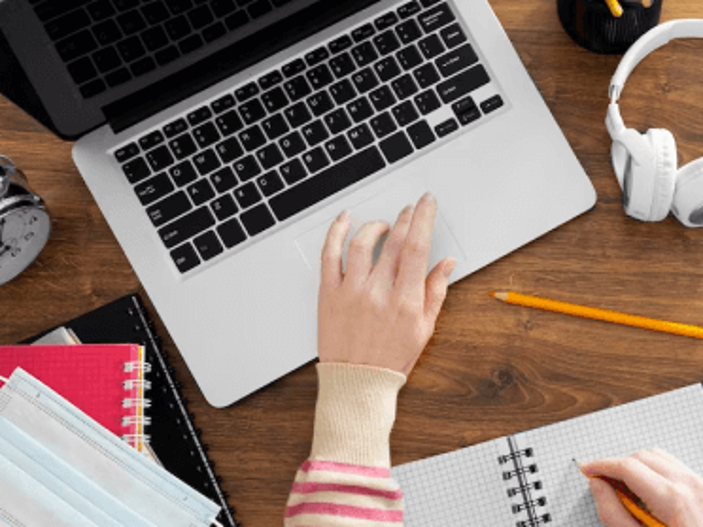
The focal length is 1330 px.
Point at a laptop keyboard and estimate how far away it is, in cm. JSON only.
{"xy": [307, 131], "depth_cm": 98.9}
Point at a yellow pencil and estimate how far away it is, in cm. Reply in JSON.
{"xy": [601, 314], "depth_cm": 99.8}
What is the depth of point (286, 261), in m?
0.989
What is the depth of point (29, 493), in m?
0.959
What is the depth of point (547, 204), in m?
0.991
